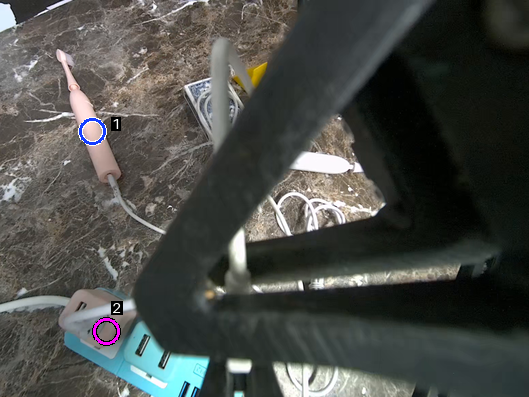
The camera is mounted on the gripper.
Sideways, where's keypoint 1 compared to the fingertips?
17.6 centimetres to the left, approximately.
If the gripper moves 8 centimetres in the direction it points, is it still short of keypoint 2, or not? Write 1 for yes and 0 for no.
0
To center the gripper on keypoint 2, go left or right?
Pretty sure it's left.
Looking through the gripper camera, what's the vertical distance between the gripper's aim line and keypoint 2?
Nudge it 6.3 centimetres down.
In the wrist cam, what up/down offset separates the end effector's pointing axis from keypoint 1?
2.9 centimetres up.
